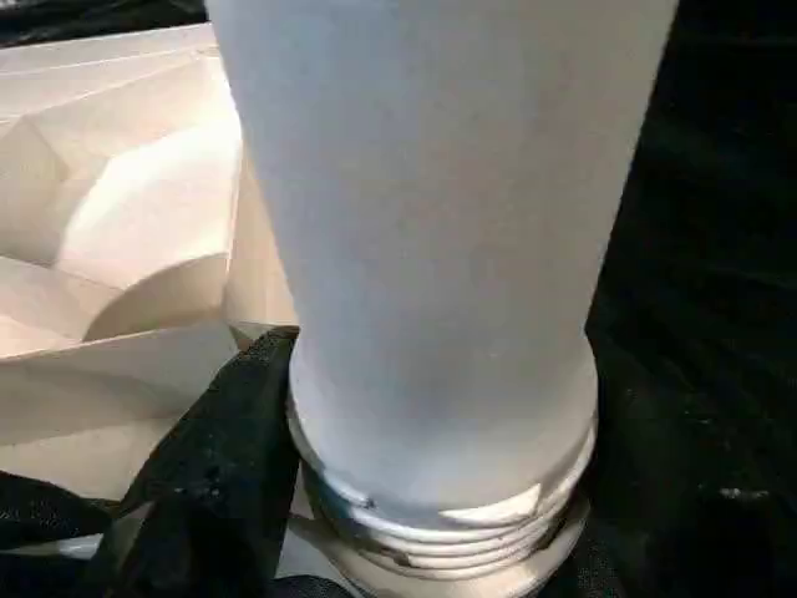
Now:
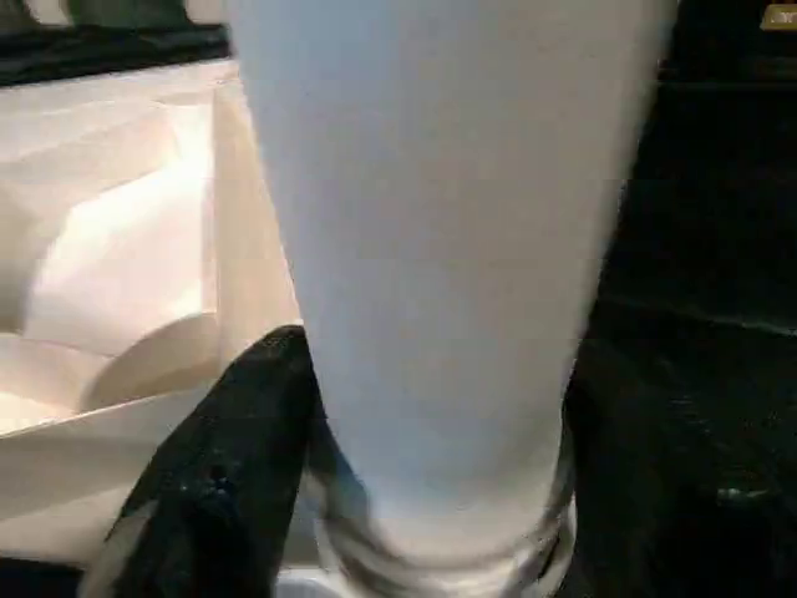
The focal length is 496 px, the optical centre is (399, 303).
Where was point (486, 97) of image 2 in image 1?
out of view
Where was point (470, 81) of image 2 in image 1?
out of view
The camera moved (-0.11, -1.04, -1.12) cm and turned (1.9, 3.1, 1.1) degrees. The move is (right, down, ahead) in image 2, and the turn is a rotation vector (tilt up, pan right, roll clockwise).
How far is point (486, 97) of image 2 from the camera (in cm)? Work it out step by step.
Same point in image 1: out of view, so can't triangulate
Depth by eye ≈ 4.3 cm
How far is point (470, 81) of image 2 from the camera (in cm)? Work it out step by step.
Same point in image 1: out of view, so can't triangulate
Depth by eye ≈ 4.2 cm
